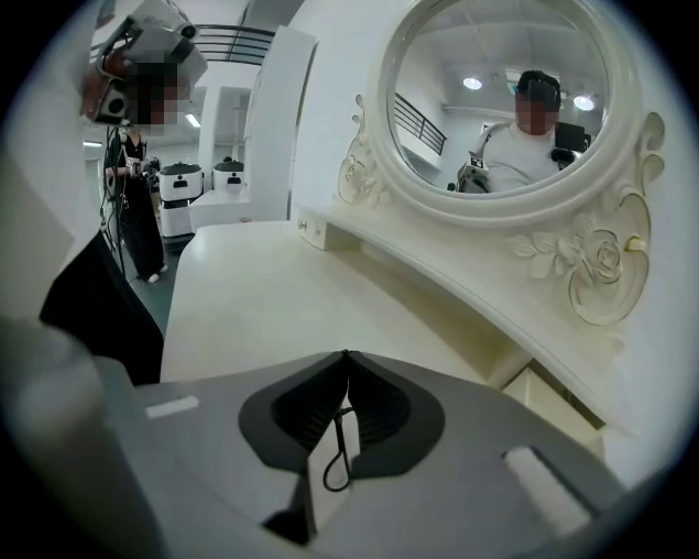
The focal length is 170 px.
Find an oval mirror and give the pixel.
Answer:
(499, 101)

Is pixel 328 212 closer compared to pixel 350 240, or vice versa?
pixel 328 212

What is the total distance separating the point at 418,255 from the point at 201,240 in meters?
0.53

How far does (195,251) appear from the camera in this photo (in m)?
0.31

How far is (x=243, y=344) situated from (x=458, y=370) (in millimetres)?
266

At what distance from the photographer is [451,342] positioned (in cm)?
21.7

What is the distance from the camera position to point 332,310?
24.1 centimetres

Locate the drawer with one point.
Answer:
(553, 398)

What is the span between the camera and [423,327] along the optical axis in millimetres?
239

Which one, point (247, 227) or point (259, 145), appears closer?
point (247, 227)

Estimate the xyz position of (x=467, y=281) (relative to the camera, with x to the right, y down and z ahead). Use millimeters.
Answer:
(158, 3, 196)

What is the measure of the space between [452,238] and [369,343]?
8.66 inches

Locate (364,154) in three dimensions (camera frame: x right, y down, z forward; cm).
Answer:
(4.0, -32.0, 36.5)

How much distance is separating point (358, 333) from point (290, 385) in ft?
0.50

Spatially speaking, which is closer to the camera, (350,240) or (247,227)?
(350,240)

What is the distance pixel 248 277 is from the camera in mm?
269

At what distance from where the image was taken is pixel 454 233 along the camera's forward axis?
0.25 meters

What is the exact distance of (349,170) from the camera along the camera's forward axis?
0.41 m

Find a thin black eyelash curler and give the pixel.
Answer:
(338, 453)

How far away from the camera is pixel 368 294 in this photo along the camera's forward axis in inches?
11.37
